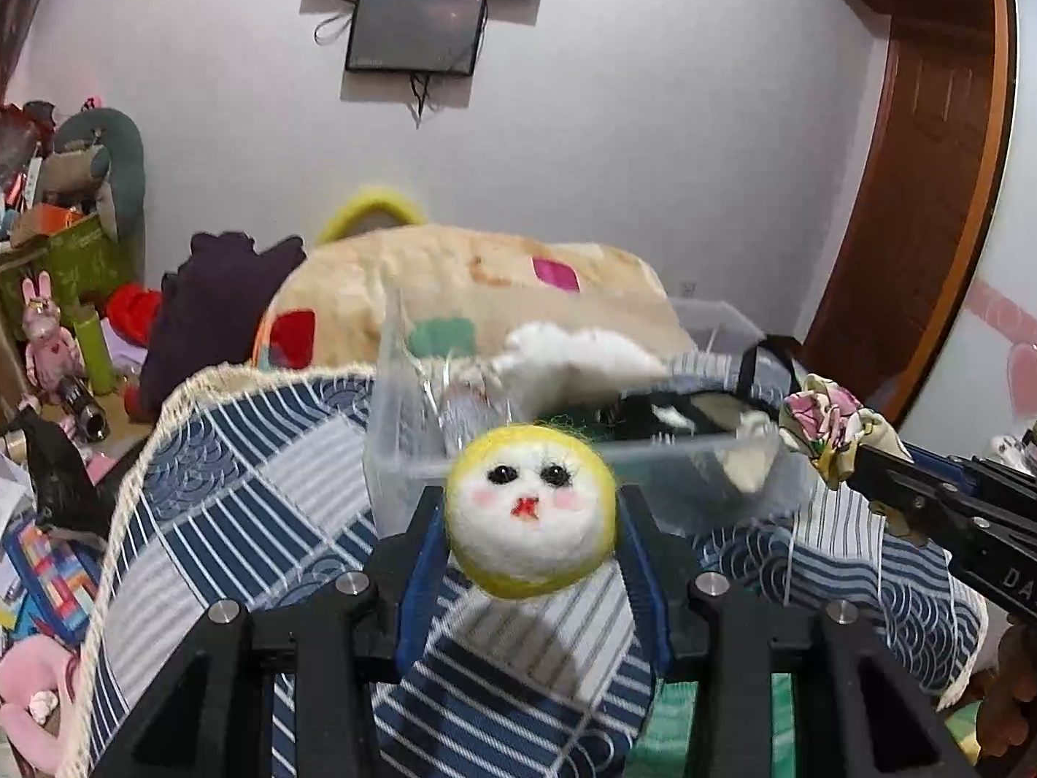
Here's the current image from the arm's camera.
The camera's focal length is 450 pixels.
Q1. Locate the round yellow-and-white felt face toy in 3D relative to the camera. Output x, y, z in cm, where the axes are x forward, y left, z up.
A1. 10.1, 0.2, -2.4

